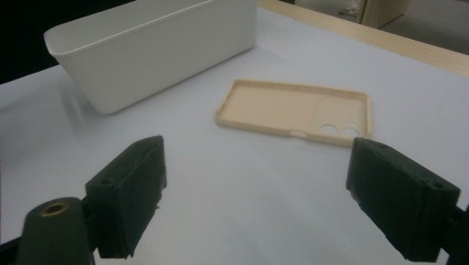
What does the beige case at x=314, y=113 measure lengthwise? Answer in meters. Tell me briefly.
The actual length of the beige case at x=314, y=113 is close to 0.169 meters.
